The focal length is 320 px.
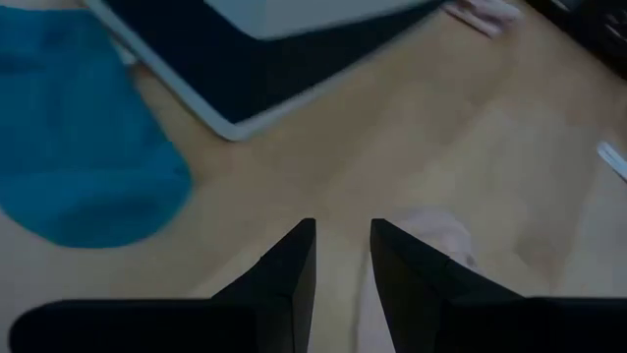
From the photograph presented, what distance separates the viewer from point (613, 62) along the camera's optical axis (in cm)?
48.3

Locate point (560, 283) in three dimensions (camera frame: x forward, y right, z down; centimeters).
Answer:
(23.3, 18.5, 8.0)

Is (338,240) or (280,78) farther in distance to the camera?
(280,78)

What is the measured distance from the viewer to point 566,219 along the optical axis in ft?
0.893

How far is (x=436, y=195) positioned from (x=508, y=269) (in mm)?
72

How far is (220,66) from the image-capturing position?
0.753 ft

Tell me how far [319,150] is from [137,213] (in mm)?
119

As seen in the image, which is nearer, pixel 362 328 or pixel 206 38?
pixel 362 328

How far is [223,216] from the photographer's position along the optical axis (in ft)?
0.586

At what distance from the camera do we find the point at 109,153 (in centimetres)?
17.6

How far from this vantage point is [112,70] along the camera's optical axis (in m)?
0.201

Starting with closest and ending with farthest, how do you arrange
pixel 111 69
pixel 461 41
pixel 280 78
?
pixel 111 69 → pixel 280 78 → pixel 461 41

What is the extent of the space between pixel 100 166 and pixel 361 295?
0.160 metres

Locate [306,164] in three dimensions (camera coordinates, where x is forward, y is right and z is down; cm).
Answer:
(21.4, -0.5, -0.8)

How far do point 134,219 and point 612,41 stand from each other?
667mm

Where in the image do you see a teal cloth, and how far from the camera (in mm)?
(79, 156), 171 mm

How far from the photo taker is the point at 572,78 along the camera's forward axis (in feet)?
1.383

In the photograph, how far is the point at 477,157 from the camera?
0.903 ft
